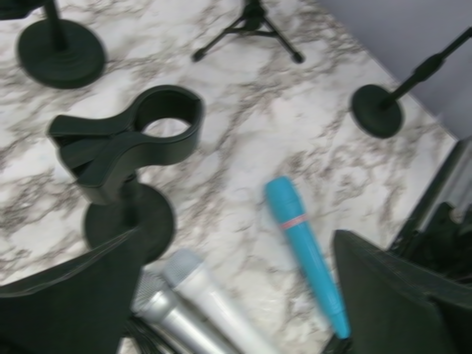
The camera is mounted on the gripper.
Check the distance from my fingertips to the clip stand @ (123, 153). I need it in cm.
Roughly 10.4 cm.
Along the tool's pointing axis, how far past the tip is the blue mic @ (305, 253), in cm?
Roughly 14.8 cm.
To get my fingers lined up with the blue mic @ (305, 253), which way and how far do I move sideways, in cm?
7.5 cm to the right.
